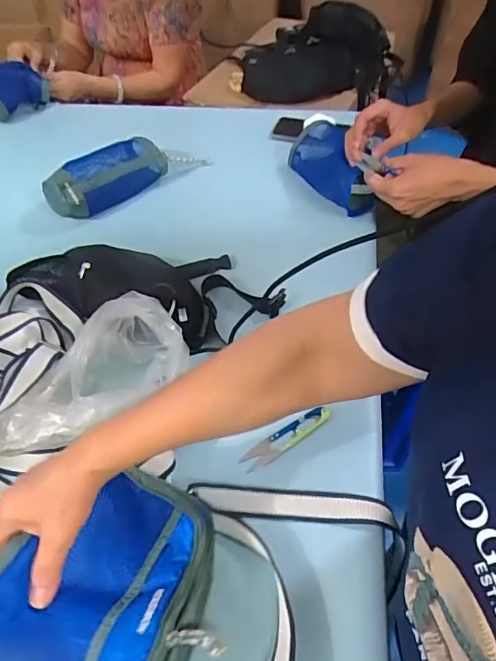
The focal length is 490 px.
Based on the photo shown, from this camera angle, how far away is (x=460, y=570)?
0.251m

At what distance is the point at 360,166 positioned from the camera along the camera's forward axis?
73.3 centimetres

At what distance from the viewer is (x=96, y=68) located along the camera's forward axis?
4.227 ft

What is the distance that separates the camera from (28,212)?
2.856 feet

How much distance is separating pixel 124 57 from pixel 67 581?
4.059ft

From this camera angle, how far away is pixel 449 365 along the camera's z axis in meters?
0.267

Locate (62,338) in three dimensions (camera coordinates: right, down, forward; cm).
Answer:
(-24.2, 1.1, 63.9)

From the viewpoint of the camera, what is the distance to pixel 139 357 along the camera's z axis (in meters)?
0.586

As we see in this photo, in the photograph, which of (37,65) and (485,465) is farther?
(37,65)

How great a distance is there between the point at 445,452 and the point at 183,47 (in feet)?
4.085

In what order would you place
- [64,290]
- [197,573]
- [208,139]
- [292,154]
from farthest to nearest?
[208,139], [292,154], [64,290], [197,573]

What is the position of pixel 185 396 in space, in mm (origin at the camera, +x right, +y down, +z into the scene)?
(-48, 51, 374)

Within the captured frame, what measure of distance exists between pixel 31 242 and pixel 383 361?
2.369 ft

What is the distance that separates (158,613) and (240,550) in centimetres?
12.5

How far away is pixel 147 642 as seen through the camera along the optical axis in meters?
0.368

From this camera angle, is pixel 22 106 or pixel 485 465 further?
pixel 22 106

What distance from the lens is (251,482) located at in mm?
545

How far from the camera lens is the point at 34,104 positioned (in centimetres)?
104.3

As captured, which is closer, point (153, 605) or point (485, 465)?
point (485, 465)

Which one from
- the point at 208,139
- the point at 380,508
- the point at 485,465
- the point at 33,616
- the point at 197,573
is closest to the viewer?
the point at 485,465

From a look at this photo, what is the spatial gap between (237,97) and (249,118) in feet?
0.475

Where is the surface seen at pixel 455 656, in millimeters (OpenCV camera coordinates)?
(119, 188, 277)

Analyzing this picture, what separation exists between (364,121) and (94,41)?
79.2 cm
